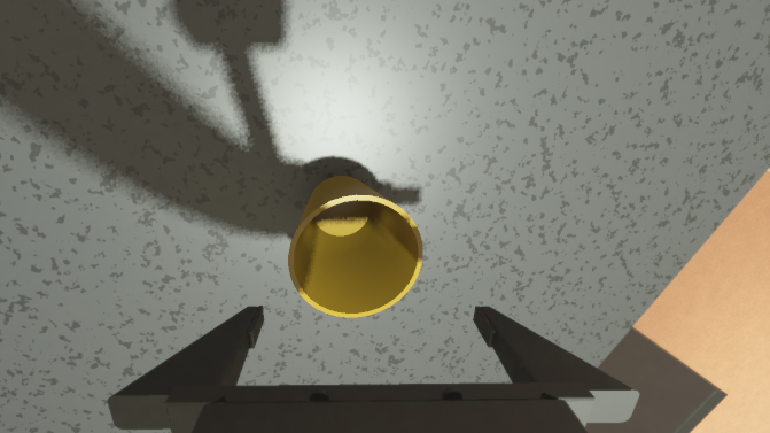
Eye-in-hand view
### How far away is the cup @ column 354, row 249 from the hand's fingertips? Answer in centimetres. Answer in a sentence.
The cup @ column 354, row 249 lies roughly 14.0 cm from the fingertips.

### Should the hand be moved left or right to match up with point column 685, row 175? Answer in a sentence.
With respect to the fingers, point column 685, row 175 is located on the right.

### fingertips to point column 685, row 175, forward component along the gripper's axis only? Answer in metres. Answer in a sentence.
For the fingertips to be even with point column 685, row 175, the arm must advance 0.200 m.

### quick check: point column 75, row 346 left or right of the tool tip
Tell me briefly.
Point column 75, row 346 lies to the gripper's left.

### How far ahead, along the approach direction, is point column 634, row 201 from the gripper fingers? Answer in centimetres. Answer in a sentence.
Counting only the direction the gripper points, point column 634, row 201 is ahead of the jaw tips by 19.4 cm.

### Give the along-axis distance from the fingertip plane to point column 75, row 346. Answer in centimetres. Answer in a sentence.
For the fingertips to be even with point column 75, row 346, the arm must advance 13.7 cm.

